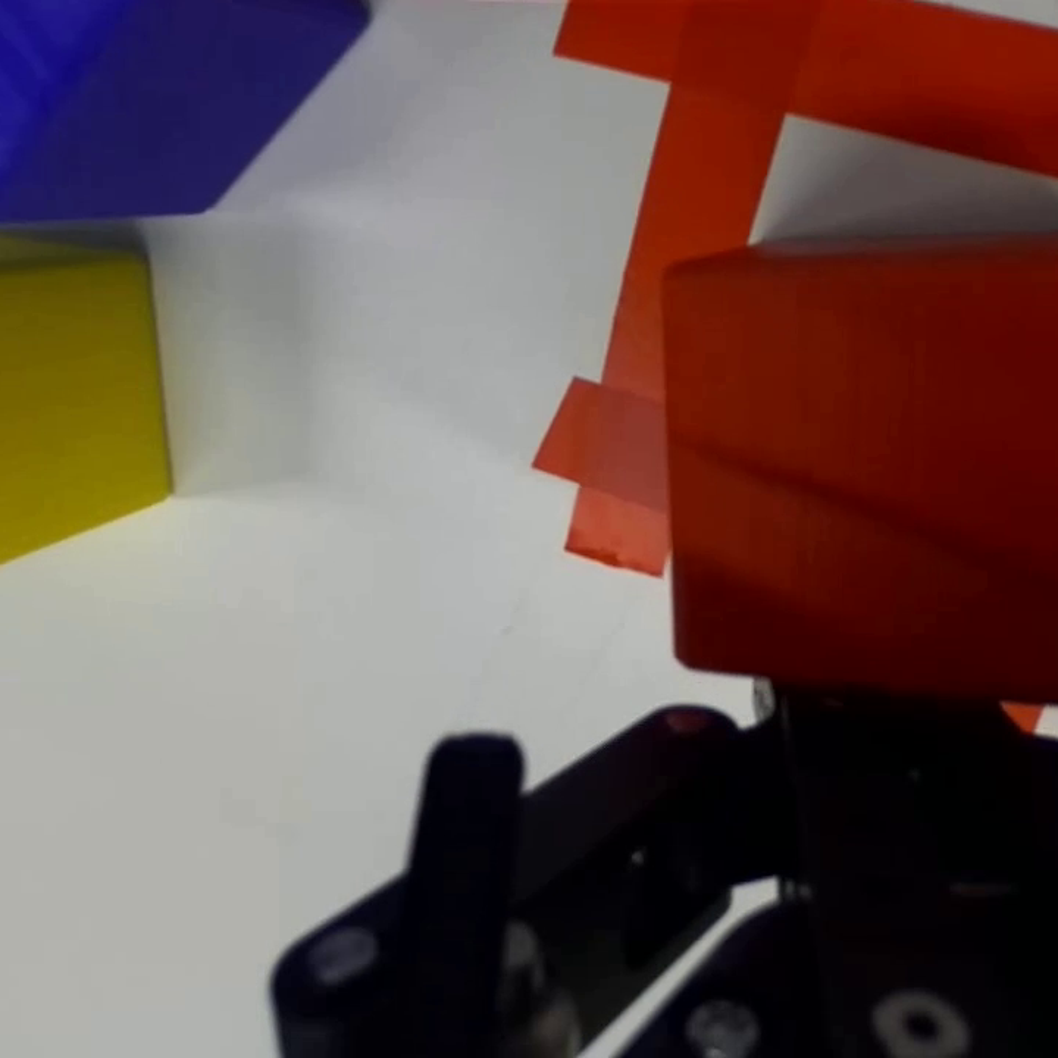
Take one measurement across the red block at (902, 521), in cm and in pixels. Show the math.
Real size ~ 5.0 cm
Endpoints: (902, 244), (902, 692)
Size in the image = 692 - 244 = 448 px
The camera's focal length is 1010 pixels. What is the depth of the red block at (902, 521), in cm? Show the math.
Distance = focal length * real size / size in the image = 1010 * 5.0 / 448 = 11.3 cm
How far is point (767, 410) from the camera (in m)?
0.111
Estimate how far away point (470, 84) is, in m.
0.160
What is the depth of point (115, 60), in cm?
12.7
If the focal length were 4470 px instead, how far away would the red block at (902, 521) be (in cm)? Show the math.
Distance = focal length * real size / size in the image = 4470 * 5.0 / 448 = 49.9 cm
